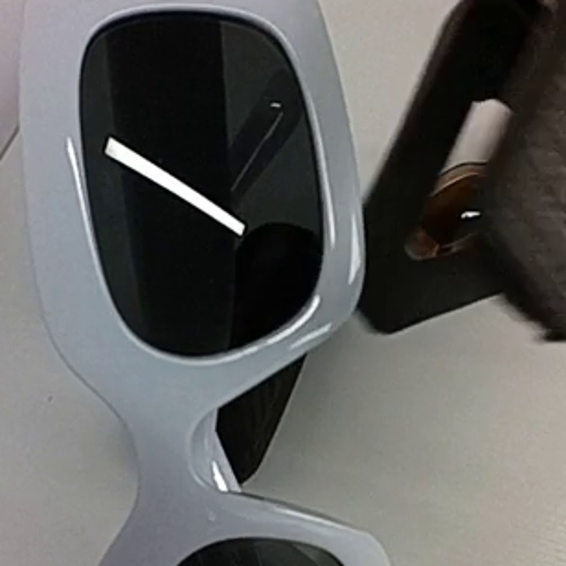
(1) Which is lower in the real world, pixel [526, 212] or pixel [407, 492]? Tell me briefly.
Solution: The one that's lower is pixel [407, 492].
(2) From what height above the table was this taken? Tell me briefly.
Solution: The lens's height over the table is 34 centimeters.
